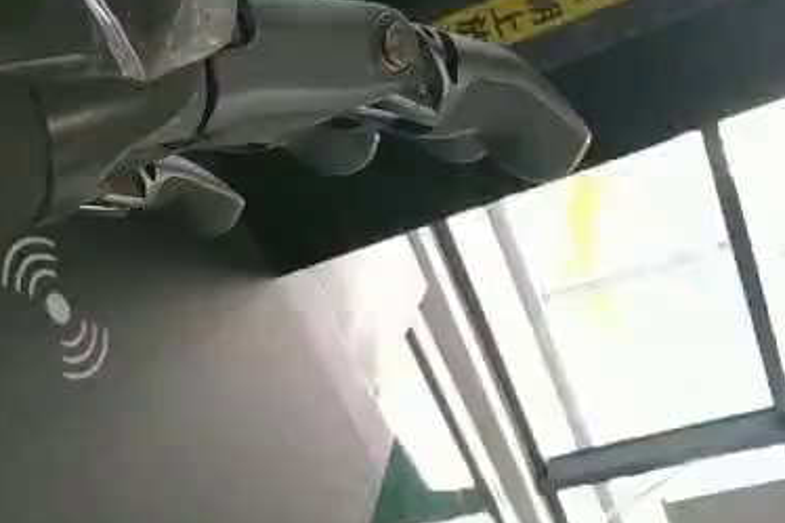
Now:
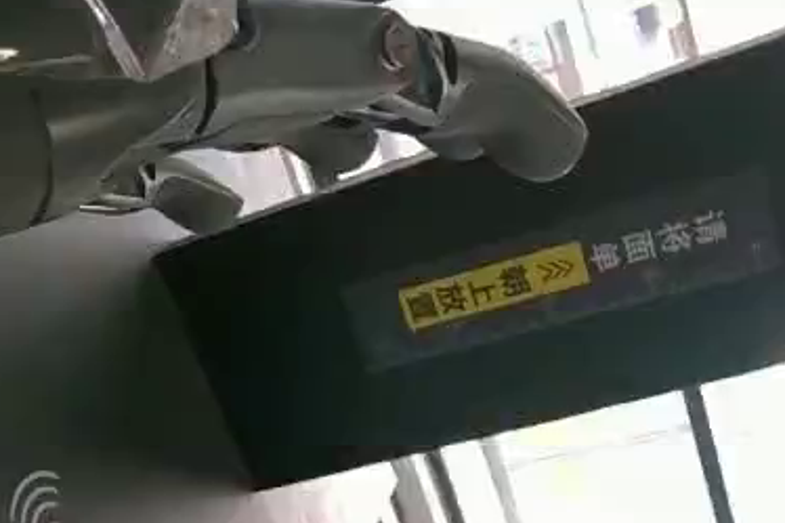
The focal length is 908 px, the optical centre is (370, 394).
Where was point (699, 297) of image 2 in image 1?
[756, 2]
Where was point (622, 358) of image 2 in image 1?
[667, 85]
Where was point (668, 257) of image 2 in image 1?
out of view
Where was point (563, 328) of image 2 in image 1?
[599, 56]
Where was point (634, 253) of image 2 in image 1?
out of view
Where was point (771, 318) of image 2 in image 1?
out of view
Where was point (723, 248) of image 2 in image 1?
out of view
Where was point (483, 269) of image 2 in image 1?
out of view
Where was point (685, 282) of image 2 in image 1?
out of view
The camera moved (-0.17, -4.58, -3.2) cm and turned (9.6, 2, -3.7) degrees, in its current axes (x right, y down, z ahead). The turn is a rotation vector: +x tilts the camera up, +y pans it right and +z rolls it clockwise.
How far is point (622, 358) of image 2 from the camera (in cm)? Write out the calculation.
In image 1: (667, 85)
Lens distortion: small
With the camera's turn undone = (667, 85) rotated by (-9.6, -2, 3.7) degrees = (635, 267)
Shift in y = 267 - 358 = -91 px
Pixels from centre = 267 - 394 = -127 px
Depth = (focal length · move down - pixels from centre · move ahead) / shift = (908 · (-4.58) - (-127) · (-3.2)) / (-91) = (-4158.64 - 406.4) / (-91) = -4565.04 / (-91) = 50.2 cm
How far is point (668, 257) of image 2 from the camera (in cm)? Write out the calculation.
In image 1: out of view, so can't triangulate
Depth by eye ≈ 47.0 cm
